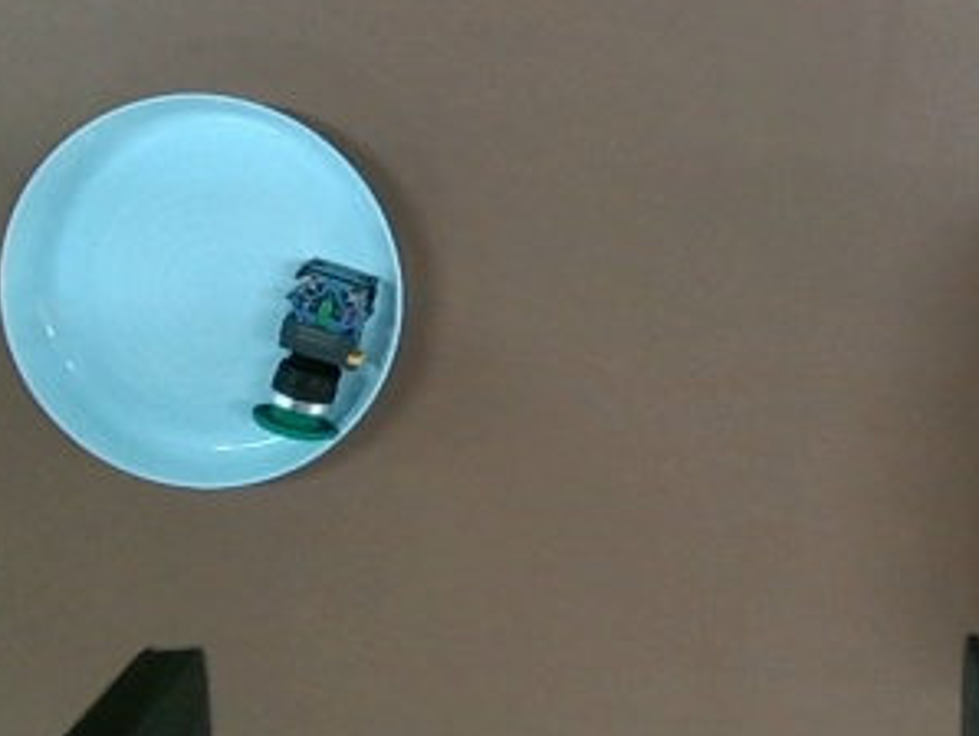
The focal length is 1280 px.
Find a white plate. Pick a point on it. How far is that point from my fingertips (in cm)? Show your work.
Where the fingertips would meet: at (594, 663), depth ≈ 16.4 cm
White plate: at (162, 231), depth ≈ 59.2 cm
Ahead = object depth - fingertip depth = 59.2 - 16.4 = 42.8 cm
Right of the fingertips ≈ -22.8 cm
Down from the fingertips ≈ -3.9 cm
Distance = √(ahead² + right² + down²) = √(42.8² + (-22.8)² + (-3.9)²) = 48.7 cm
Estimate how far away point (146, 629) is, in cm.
61.8
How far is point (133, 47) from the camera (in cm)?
58.3
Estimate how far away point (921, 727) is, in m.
0.633
